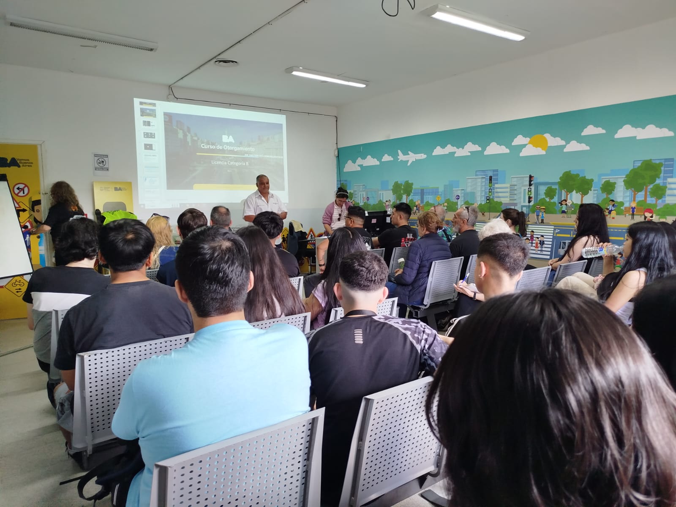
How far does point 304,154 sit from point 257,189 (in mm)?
1622

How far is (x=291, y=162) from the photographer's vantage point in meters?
8.37

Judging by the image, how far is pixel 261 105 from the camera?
26.0 ft

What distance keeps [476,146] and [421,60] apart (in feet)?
4.94

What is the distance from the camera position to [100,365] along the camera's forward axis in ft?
5.51

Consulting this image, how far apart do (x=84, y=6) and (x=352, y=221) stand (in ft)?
11.2

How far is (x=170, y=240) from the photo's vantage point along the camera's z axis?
3.98 metres

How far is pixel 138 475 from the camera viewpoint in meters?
1.28

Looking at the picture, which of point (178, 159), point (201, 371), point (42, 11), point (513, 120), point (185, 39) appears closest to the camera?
point (201, 371)

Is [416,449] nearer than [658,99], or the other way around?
[416,449]

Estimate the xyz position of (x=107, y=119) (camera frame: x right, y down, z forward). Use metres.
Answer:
(-3.45, -2.00, 6.39)

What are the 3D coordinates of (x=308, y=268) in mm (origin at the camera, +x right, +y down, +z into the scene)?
(-576, 298, 8242)

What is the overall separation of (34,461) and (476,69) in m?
6.58

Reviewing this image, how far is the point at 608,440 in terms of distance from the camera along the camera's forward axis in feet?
1.60

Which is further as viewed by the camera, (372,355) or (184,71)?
(184,71)

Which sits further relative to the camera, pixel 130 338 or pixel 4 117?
pixel 4 117

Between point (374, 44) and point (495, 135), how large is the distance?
220 centimetres

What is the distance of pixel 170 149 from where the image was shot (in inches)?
274

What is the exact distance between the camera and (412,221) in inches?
297

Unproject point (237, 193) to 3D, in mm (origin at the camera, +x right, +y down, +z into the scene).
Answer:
(-1836, -1097, 7766)

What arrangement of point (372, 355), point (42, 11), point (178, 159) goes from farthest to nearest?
1. point (178, 159)
2. point (42, 11)
3. point (372, 355)

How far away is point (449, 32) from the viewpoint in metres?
4.70

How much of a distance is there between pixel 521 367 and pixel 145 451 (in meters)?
1.00
